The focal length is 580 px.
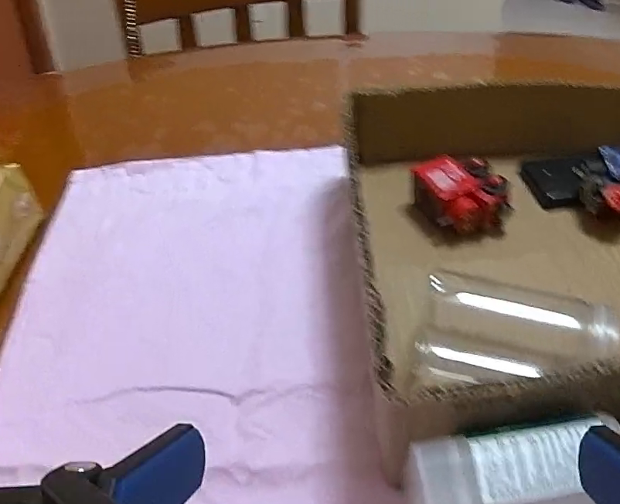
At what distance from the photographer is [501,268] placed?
1.067ft

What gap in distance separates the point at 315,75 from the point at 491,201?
0.294 m

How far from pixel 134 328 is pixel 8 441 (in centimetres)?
10.2

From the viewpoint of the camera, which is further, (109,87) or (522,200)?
(109,87)

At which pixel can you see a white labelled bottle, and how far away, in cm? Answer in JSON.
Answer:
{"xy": [499, 485], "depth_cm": 17.9}

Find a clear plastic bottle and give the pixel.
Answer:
(516, 332)

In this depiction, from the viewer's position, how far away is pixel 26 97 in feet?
2.023

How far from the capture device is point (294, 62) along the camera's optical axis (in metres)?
0.588

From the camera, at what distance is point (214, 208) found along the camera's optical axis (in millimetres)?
411

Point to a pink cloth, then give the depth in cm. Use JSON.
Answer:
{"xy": [183, 269], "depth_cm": 36.7}

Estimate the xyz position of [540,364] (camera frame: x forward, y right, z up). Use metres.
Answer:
(0.229, 0.098, -0.048)

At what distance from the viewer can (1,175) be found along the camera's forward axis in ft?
1.241

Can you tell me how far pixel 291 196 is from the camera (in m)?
0.412

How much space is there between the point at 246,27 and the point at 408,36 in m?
0.330

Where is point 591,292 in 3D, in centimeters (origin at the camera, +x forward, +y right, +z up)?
(30.4, 16.2, -2.2)

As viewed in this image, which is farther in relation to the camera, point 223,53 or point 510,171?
point 223,53

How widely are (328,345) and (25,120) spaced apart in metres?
0.457

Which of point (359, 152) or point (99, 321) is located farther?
point (359, 152)

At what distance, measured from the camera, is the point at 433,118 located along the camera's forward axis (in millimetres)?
393

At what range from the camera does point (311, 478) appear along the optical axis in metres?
0.254

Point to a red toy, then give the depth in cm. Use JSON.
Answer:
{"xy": [461, 195], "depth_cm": 33.6}
